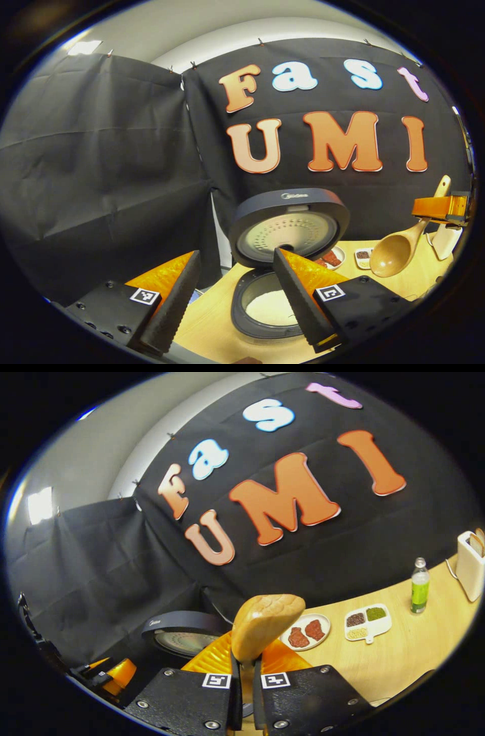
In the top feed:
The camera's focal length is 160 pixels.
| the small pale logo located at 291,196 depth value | 23.3 centimetres |
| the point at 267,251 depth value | 33.6 centimetres |
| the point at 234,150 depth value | 95.3 centimetres |
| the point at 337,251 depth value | 55.7 centimetres |
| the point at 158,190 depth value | 73.4 centimetres |
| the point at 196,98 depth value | 98.7 centimetres |
